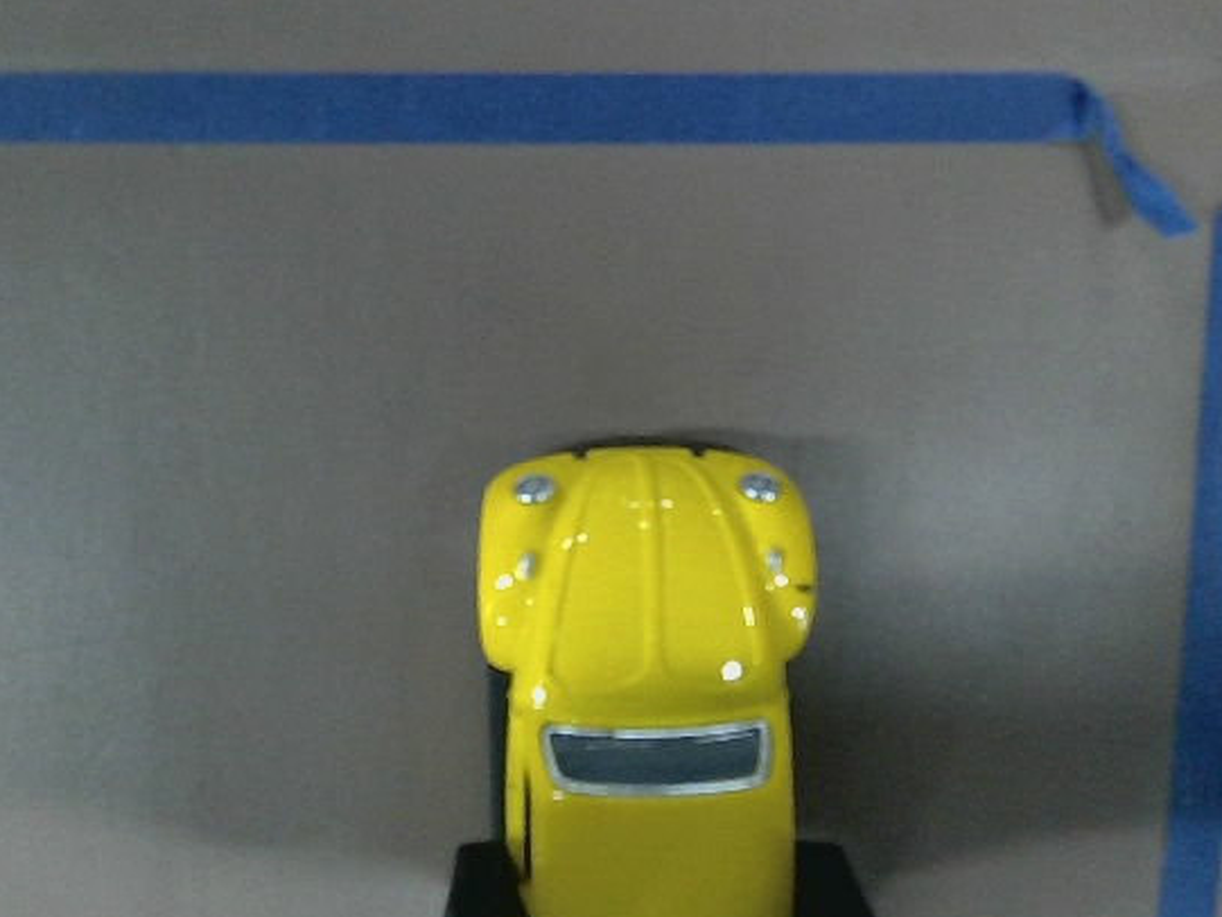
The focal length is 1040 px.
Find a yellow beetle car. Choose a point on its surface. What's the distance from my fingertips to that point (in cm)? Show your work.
Where the fingertips would meet: at (658, 896), depth ≈ 16.0 cm
Yellow beetle car: at (649, 572), depth ≈ 14.0 cm
Ahead = object depth - fingertip depth = 14.0 - 16.0 = -2.0 cm
Right of the fingertips ≈ -0.3 cm
Down from the fingertips ≈ -5.1 cm
Distance = sqrt(ahead^2 + right^2 + down^2) = sqrt((-2.0)^2 + (-0.3)^2 + (-5.1)^2) = 5.5 cm
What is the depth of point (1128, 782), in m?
0.18
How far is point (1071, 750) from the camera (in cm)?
17.7
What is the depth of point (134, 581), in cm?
17.0
